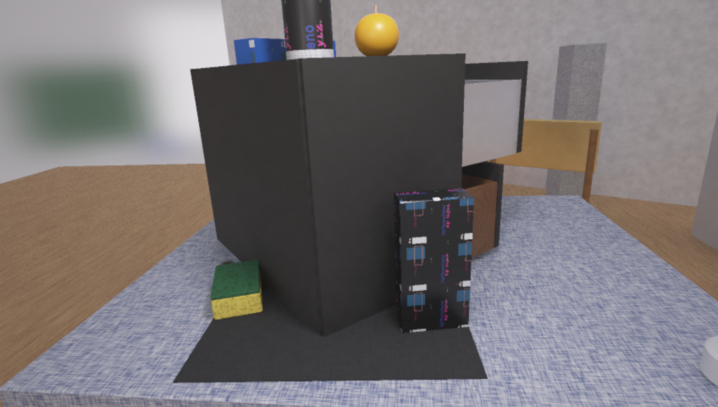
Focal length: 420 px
1. Compute the norm of the vector from the sponge seen at (236, 290) to the box seen at (433, 259).
28.3 centimetres
2. how far away is point (426, 294) from the camera in this shot
53.0 centimetres
3. Please compare the sponge seen at (236, 290) and the box seen at (433, 259) and say which is nearer to the camera.
the box
